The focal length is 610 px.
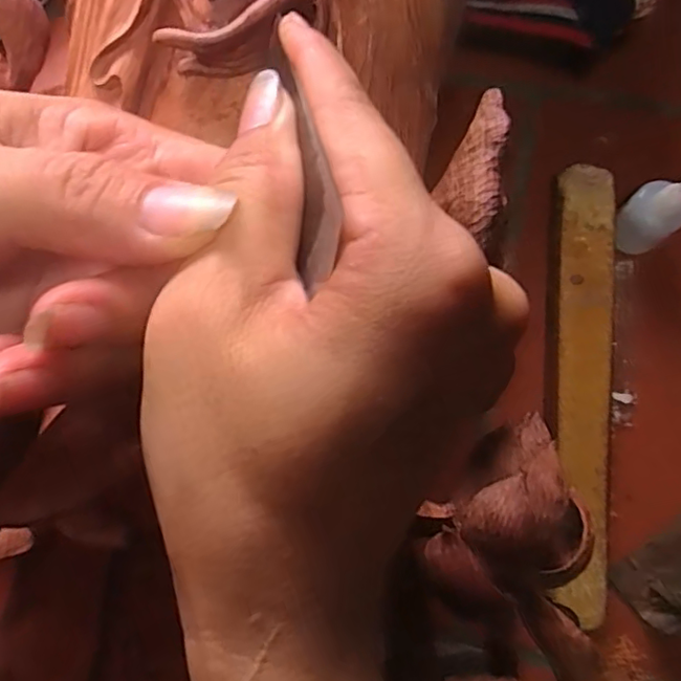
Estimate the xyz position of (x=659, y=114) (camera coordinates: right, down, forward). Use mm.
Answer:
(234, -166, 448)

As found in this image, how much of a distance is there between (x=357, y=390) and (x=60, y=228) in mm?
64

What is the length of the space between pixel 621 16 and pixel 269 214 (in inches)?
14.73

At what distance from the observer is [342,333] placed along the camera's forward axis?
0.099 metres

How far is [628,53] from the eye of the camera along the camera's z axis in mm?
455

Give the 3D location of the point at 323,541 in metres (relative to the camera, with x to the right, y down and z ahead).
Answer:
(-0.003, 0.035, 0.105)

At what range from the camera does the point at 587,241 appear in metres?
0.416

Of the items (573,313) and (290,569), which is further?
(573,313)

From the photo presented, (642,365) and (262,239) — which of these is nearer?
(262,239)

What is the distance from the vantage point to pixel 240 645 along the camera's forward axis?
0.107 m

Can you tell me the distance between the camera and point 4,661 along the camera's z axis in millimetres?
202

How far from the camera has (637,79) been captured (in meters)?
0.454

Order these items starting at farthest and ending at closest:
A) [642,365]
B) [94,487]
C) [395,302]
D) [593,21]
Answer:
[642,365]
[593,21]
[94,487]
[395,302]

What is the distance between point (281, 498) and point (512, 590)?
165mm

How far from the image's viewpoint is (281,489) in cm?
10.0

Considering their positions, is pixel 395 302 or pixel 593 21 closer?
pixel 395 302

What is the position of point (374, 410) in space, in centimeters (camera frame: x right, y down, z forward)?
(0.6, 1.1, 10.0)

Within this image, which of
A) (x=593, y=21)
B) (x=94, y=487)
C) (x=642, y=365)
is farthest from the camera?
(x=642, y=365)

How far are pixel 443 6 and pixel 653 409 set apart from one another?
32.6 cm

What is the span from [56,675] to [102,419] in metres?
0.088

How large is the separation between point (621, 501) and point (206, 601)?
14.61 inches

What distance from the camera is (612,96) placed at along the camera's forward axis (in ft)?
1.499

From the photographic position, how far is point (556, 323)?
1.354ft
